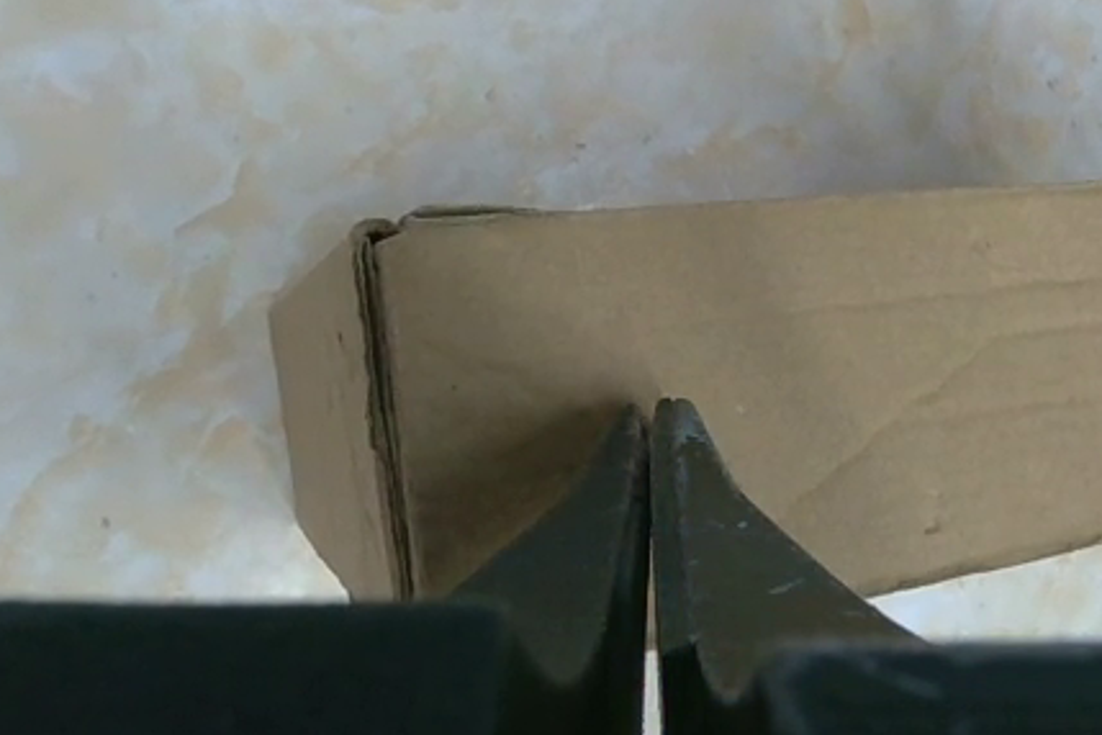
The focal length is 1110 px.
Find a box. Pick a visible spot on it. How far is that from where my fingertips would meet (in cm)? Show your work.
Where the fingertips would meet: at (655, 428), depth ~ 14.9 cm
Box: at (1003, 373), depth ~ 17.5 cm
Forward = object depth - fingertip depth = 17.5 - 14.9 = 2.6 cm
Right of the fingertips ~ 5.5 cm
Down from the fingertips ~ -0.5 cm
Straight-line distance = sqrt(forward**2 + right**2 + down**2) = sqrt(2.6**2 + 5.5**2 + (-0.5)**2) = 6.1 cm
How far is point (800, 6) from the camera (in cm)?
37.9
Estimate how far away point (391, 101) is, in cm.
32.5
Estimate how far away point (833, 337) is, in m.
0.164
